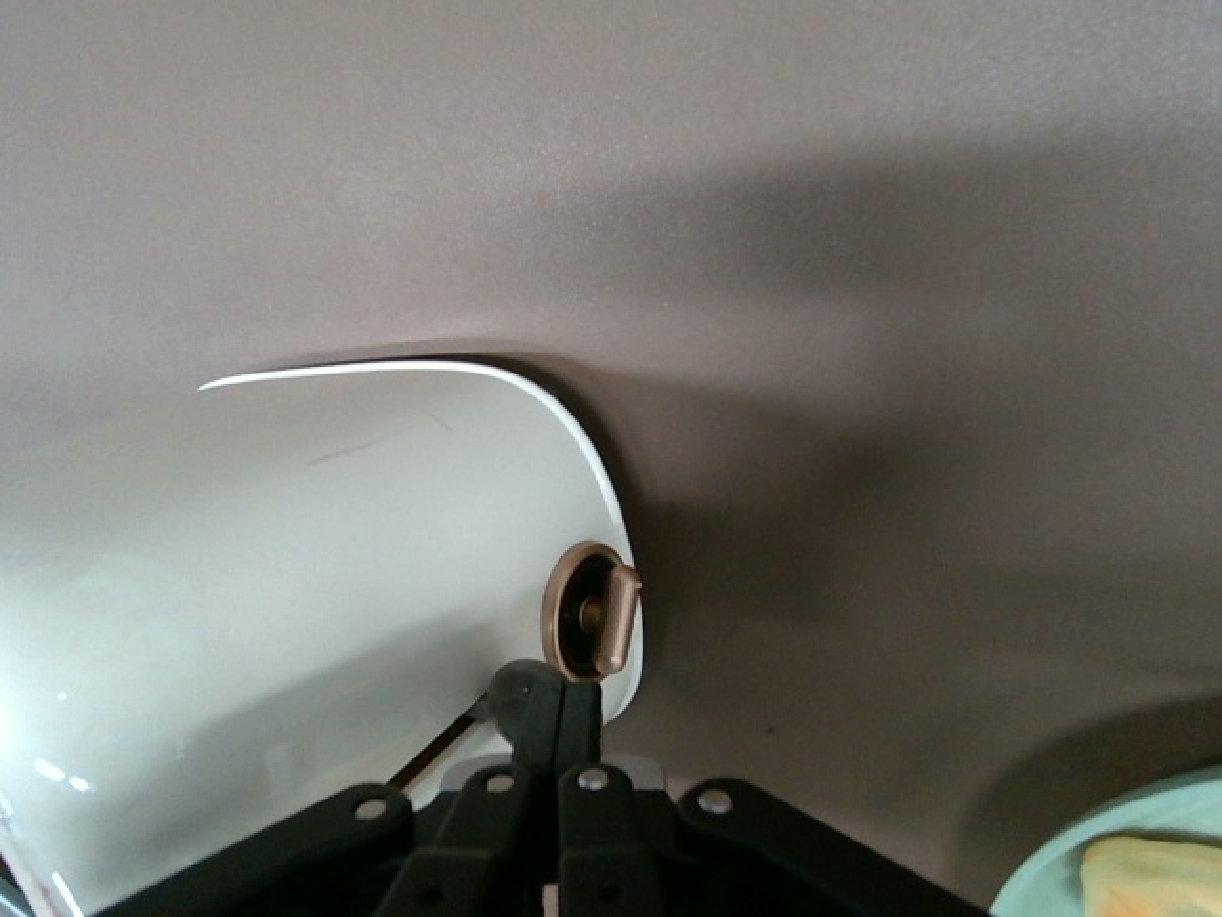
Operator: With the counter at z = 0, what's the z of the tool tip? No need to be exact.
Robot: 9 cm.
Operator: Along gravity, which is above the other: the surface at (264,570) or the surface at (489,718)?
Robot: The surface at (264,570).
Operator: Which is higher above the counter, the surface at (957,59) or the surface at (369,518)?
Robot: The surface at (369,518).
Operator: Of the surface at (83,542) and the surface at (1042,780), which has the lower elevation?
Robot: The surface at (1042,780).
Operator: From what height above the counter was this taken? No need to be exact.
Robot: 19 cm.
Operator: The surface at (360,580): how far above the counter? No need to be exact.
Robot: 10 cm.
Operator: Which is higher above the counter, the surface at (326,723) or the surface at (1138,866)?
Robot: The surface at (326,723).
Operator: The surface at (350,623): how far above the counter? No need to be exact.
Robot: 11 cm.
